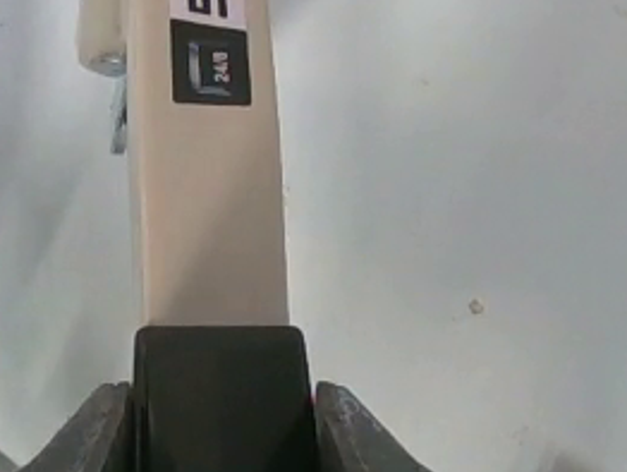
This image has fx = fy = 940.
Measured in 3D, the distance from the spot at (32,398) to the stapler seen at (209,123) is 199 mm.
In terms of distance to the camera, between the stapler seen at (209,123) and the spot at (32,398) the larger belongs to the spot at (32,398).
Measured in 3D, the distance from the spot at (455,168) to the spot at (41,94) is 160 mm.
Measured from the camera, the spot at (302,346) is 137 mm away.
The camera depth at the spot at (455,168) is 267 mm.
The spot at (39,245) and the spot at (393,128) are 137 mm apart.
